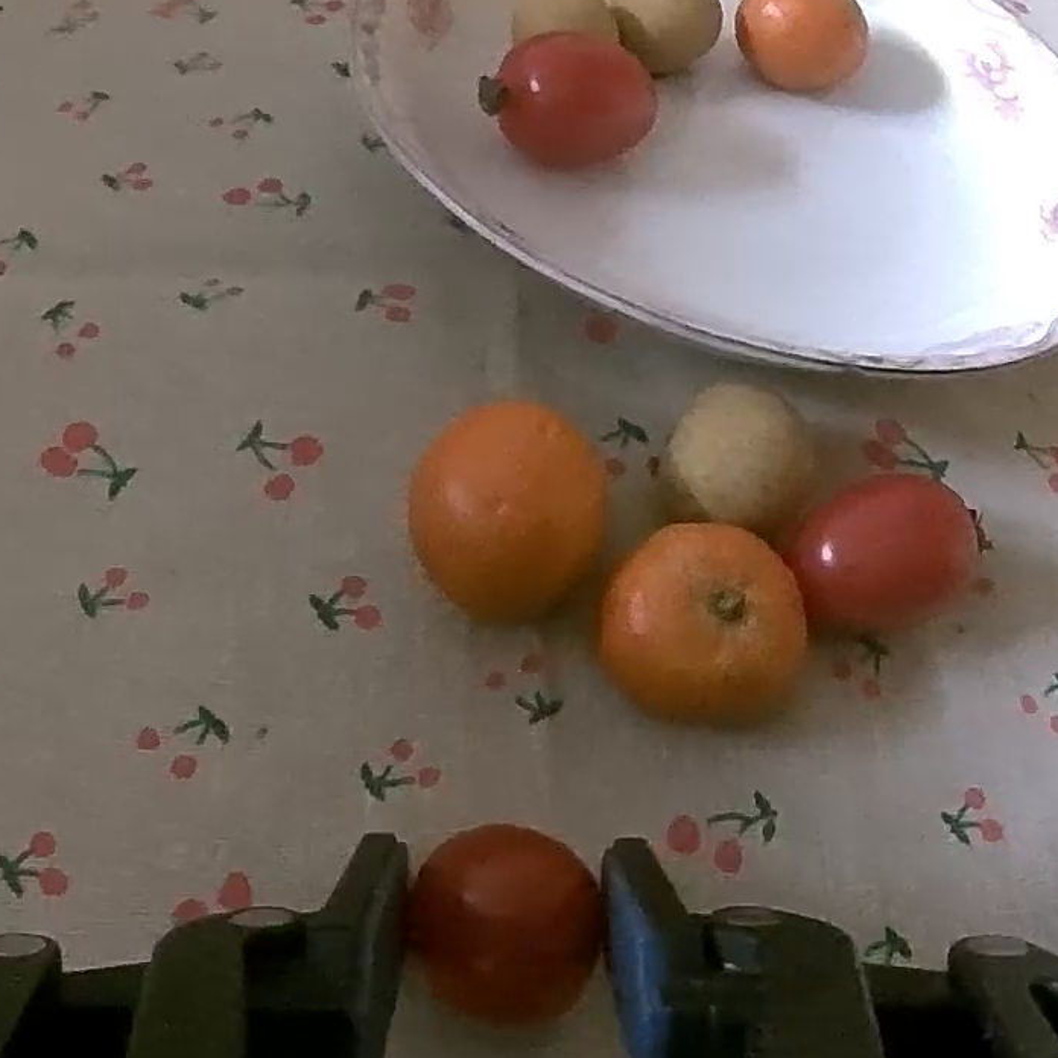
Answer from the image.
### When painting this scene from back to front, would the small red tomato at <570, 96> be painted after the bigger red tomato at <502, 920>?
no

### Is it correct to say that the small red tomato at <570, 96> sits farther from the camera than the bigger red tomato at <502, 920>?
yes

